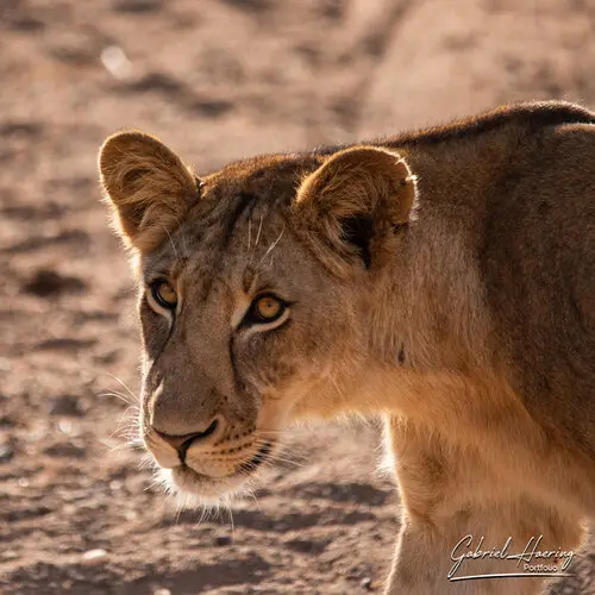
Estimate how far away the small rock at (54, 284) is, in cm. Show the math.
Edges: (22, 284), (86, 284)
Physical span ≈ 33.9 cm
Span in pixels = 86 - 22 = 64 px
Focal length ≈ 2880 px
Depth = focal length * physical span / span in pixels = 2880 * 33.9 / 64 = 1525.5 cm
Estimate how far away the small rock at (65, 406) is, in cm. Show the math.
Edges: (48, 408), (83, 410)
Physical span ≈ 15.4 cm
Span in pixels = sqrt((83 - 48)^2 + (410 - 408)^2) = 35 px
Depth = focal length * physical span / span in pixels = 2880 * 15.4 / 35 = 1267.2 cm
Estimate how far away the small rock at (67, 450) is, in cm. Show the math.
Edges: (44, 448), (85, 450)
Physical span ≈ 16.9 cm
Span in pixels = sqrt((85 - 44)^2 + (450 - 448)^2) = 41 px
Depth = focal length * physical span / span in pixels = 2880 * 16.9 / 41 = 1187.1 cm
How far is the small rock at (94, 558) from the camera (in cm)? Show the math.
Edges: (81, 560), (107, 553)
Physical span ≈ 9.8 cm
Span in pixels = sqrt((107 - 81)^2 + (560 - 553)^2) = 27 px
Depth = focal length * physical span / span in pixels = 2880 * 9.8 / 27 = 1045.3 cm
